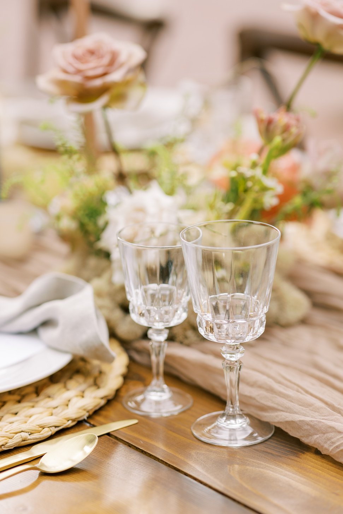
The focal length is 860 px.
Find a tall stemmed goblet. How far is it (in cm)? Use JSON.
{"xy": [231, 311], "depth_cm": 69.7}
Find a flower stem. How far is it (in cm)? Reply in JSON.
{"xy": [114, 150], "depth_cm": 93.2}
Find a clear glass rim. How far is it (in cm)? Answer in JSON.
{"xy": [231, 247], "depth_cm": 69.8}
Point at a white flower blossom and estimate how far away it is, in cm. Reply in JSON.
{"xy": [134, 215], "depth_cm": 83.9}
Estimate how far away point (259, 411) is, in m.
0.739
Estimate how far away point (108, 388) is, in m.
0.769
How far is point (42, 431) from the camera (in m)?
0.704
